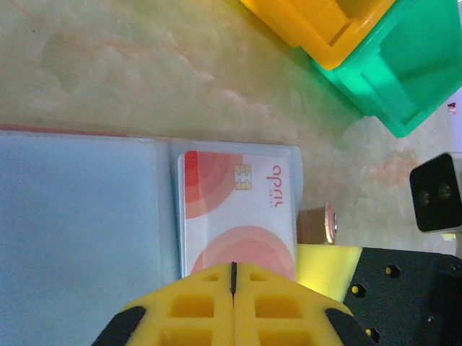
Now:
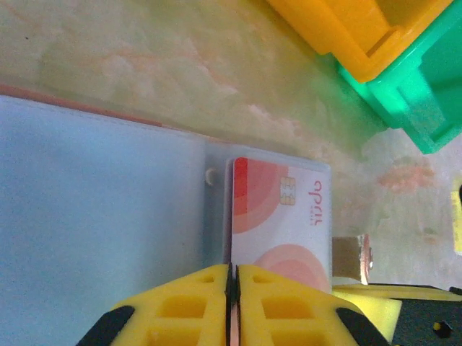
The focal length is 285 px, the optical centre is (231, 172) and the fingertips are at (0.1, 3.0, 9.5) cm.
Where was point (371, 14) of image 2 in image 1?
[329, 7]
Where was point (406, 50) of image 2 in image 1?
[364, 38]
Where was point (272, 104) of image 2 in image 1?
[247, 91]
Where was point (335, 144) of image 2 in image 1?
[310, 127]
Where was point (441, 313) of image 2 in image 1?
[393, 259]
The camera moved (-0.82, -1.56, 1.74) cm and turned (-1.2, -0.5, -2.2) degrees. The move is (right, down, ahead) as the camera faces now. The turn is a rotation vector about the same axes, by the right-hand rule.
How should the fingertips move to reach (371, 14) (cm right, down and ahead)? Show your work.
Match in image 1: (329, 7)
Lens distortion: small
With the camera's turn undone = (329, 7) rotated by (1.2, 0.5, 2.2) degrees = (340, 2)
Shift in x = 340 − 371 = -31 px
Pixels from centre = 340 − 231 = 109 px
Depth = (focal length × move right − pixels from centre × move ahead) / shift = (285 × (-0.82) − 109 × 1.74) / (-31) = (-233.7 − 189.66) / (-31) = -423.36 / (-31) = 13.7 cm
Right of the camera ≈ 6.8 cm
Down from the camera ≈ -7.8 cm
From the fingertips = (right, down, depth) − fingertips = (6.8, -7.8, 13.7) − (0.1, 3.0, 9.5) = (6.7, -10.8, 4.2) cm
Would the fingertips close on that exact spot? no
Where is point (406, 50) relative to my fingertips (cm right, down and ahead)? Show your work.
Match in image 1: (364, 38)
Lens distortion: small
With the camera's turn undone = (364, 38) rotated by (1.2, 0.5, 2.2) degrees = (374, 35)
Shift in x = 374 − 406 = -32 px
Pixels from centre = 374 − 231 = 143 px
Depth = (focal length × move right − pixels from centre × move ahead) / shift = (285 × (-0.82) − 143 × 1.74) / (-32) = (-233.7 − 248.82) / (-32) = -482.52 / (-32) = 15.1 cm
Right of the camera ≈ 9.4 cm
Down from the camera ≈ -6.6 cm
From the fingertips = (right, down, depth) − fingertips = (9.4, -6.6, 15.1) − (0.1, 3.0, 9.5) = (9.3, -9.6, 5.6) cm
Would the fingertips close on that exact spot? no
